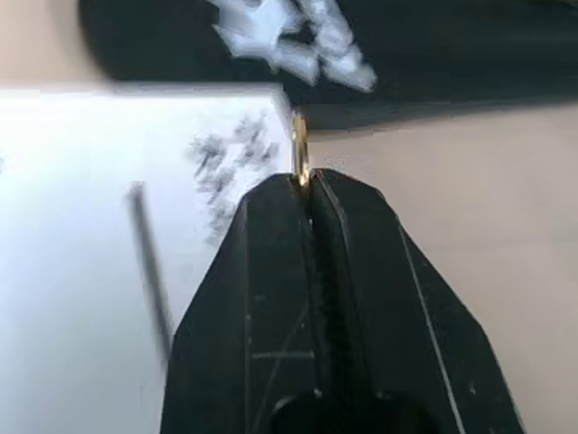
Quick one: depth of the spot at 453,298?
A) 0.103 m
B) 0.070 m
B
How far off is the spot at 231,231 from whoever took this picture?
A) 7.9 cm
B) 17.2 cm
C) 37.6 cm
A
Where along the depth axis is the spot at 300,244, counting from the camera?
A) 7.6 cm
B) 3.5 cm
A
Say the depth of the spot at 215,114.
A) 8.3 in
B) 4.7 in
A
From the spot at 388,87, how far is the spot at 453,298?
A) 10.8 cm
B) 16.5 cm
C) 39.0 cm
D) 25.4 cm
C
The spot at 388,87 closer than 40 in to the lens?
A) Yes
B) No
A
